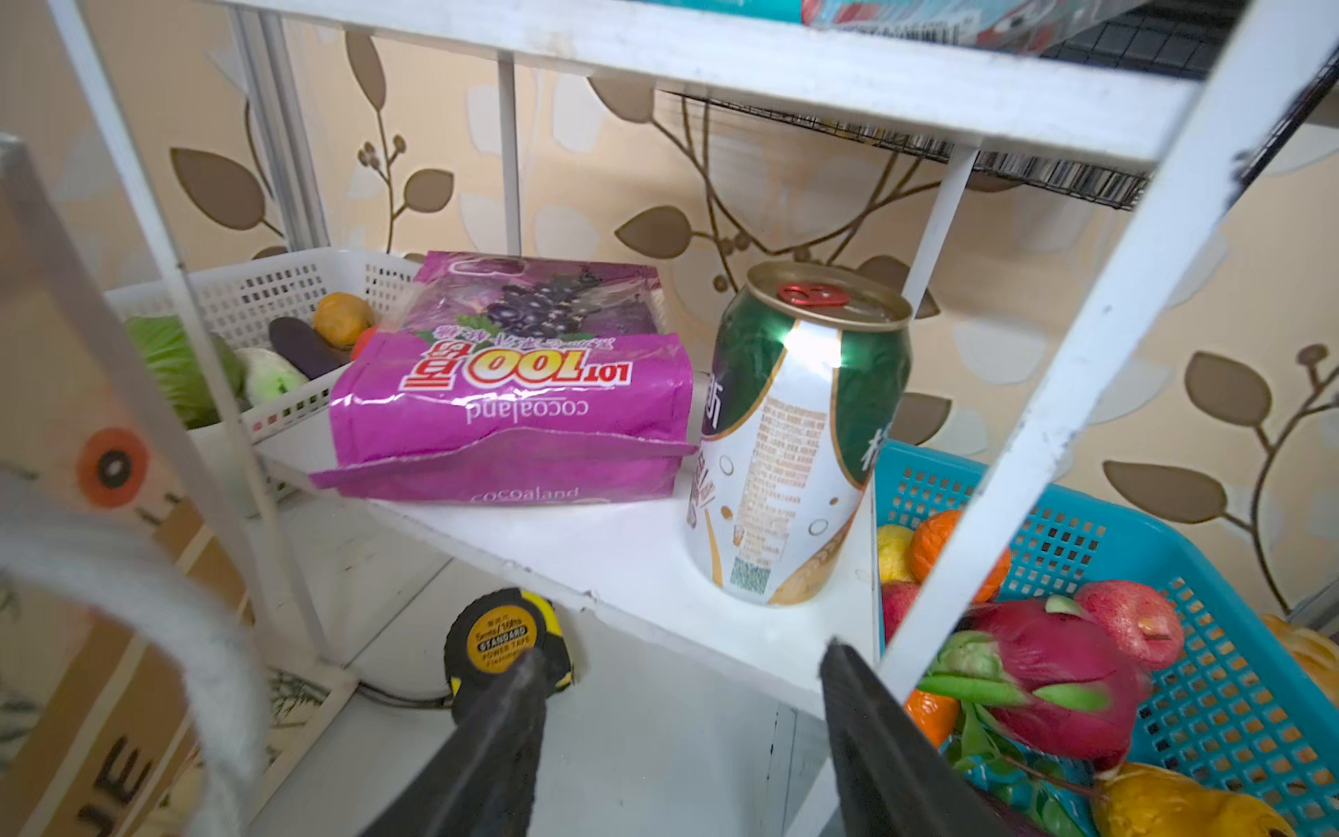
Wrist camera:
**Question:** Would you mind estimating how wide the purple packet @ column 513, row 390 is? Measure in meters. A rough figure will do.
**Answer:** Around 0.13 meters across.

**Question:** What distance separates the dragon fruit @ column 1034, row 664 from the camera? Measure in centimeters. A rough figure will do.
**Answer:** 28 centimeters or so.

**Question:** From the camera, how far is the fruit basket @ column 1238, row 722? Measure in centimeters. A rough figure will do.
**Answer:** Around 29 centimeters.

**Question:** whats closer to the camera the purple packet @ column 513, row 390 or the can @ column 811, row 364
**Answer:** The can is nearer.

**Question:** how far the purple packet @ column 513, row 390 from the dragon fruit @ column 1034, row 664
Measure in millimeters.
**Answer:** About 333 millimeters, straight-line.

